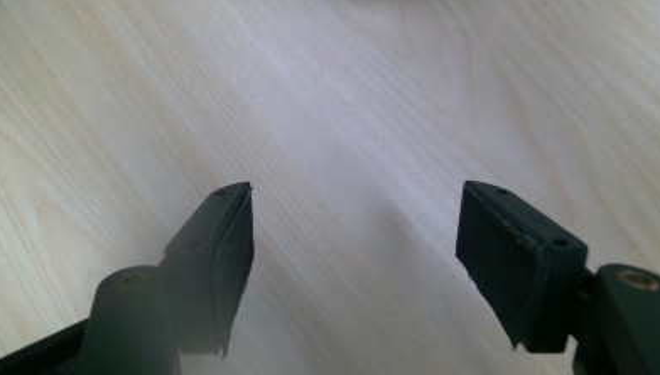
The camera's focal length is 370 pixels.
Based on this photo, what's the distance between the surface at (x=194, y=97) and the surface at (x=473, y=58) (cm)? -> The distance is about 12.1 cm.
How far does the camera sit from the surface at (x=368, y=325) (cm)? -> The depth is 14.7 cm.
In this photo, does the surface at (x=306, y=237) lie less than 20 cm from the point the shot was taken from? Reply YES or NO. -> YES
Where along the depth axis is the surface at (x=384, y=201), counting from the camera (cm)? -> Close to 15.1 cm.
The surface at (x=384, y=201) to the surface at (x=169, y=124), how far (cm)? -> About 9.7 cm.
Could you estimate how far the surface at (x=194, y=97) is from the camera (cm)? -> 15.7 cm.
